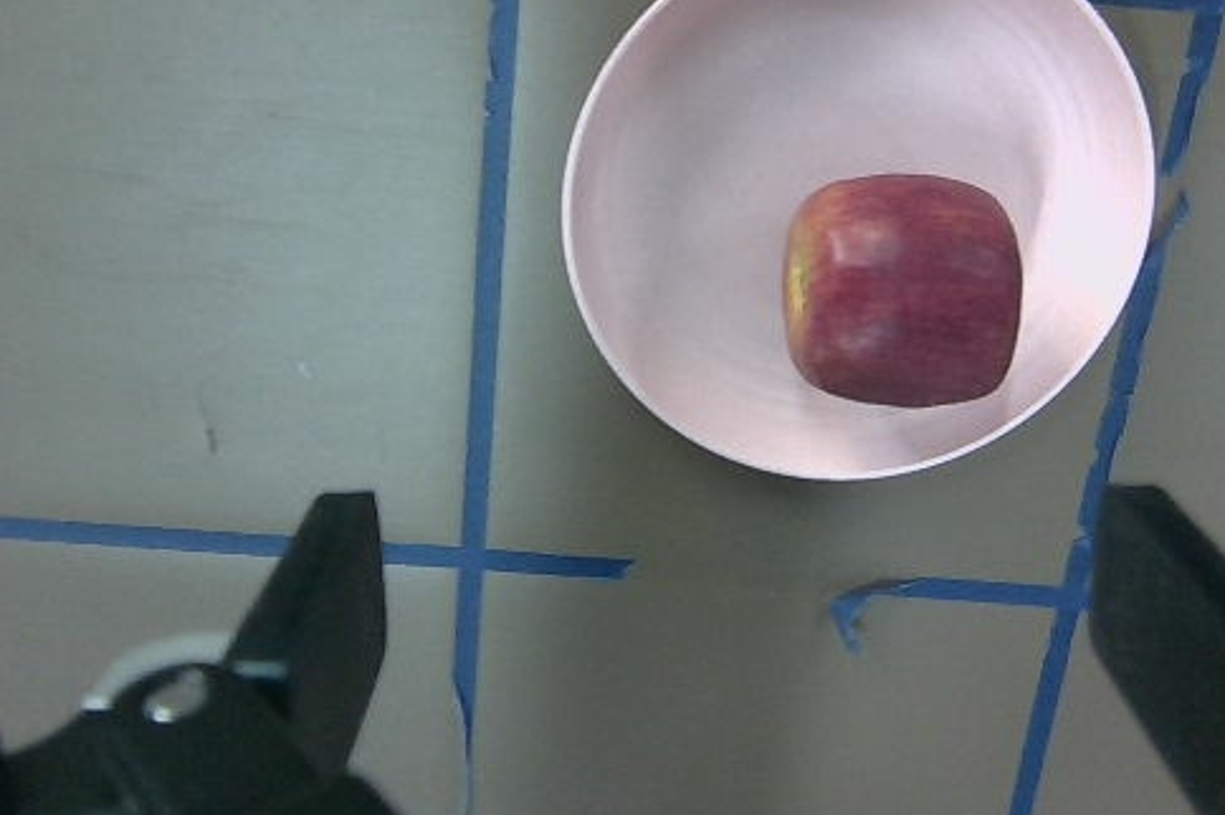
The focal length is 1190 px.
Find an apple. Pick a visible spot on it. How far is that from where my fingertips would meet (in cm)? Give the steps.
Where the fingertips would meet: pixel (733, 521), depth ≈ 15.9 cm
Apple: pixel (899, 261), depth ≈ 35.2 cm
Forward = object depth − fingertip depth = 35.2 − 15.9 = 19.3 cm
Right of the fingertips ≈ 6.3 cm
Down from the fingertips ≈ -3.0 cm
Straight-line distance = √(forward² + right² + down²) = √(19.3² + 6.3² + (-3.0)²) = 20.5 cm
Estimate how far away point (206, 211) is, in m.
0.421
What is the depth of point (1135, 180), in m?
0.393
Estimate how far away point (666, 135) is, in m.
0.406
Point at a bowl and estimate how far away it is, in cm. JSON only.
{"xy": [849, 46], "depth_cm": 40.0}
